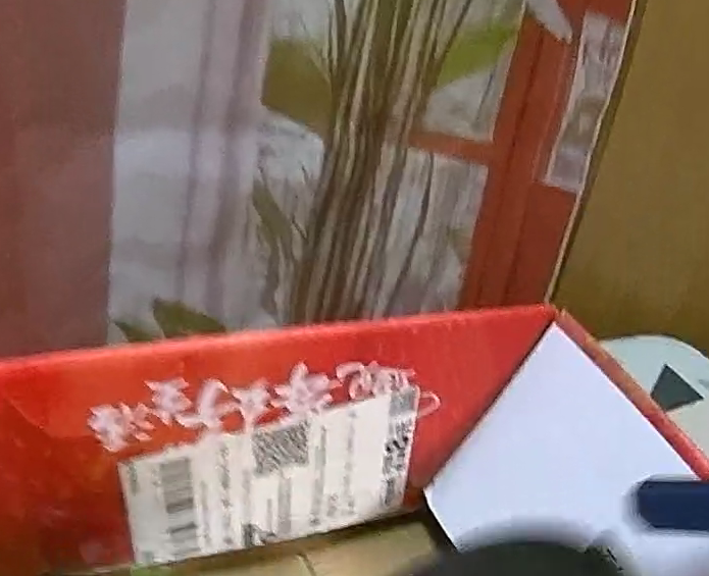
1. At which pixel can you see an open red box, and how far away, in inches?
x=38, y=468, 10 inches
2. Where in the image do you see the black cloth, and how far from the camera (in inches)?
I can't see the black cloth here.
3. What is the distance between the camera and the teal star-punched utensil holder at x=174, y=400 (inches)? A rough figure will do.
I can't find the teal star-punched utensil holder in this picture.
